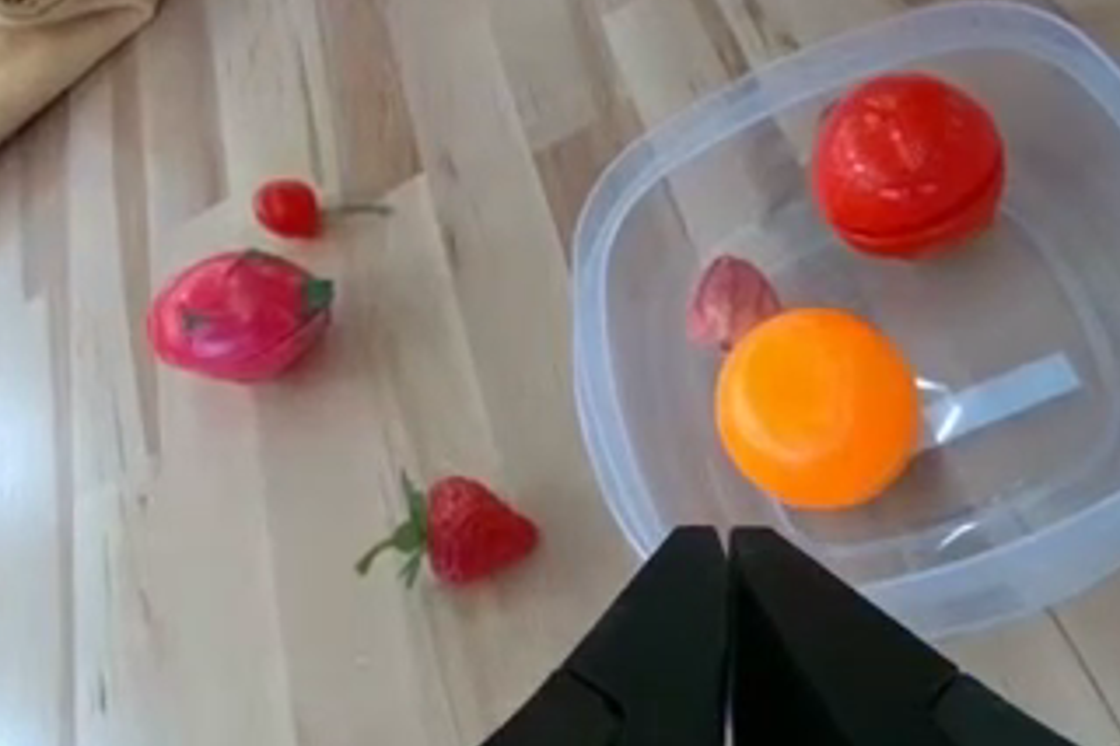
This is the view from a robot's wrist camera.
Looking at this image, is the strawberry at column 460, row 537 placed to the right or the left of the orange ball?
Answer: left
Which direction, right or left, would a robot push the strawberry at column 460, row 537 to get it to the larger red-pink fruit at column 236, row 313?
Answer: left
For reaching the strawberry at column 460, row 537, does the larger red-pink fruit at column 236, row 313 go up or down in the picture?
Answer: down
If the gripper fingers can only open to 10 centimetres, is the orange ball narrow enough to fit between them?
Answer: Yes.
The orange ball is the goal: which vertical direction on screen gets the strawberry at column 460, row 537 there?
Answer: up
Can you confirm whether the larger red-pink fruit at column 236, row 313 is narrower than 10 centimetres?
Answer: Yes.
